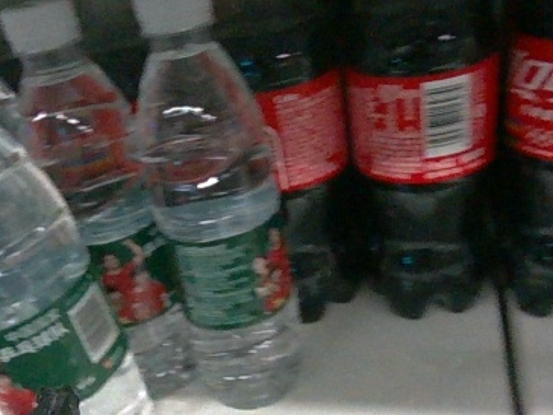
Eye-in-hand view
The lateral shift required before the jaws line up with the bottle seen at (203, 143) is 1.5 in to the left.
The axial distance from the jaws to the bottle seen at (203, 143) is 7.1 in.
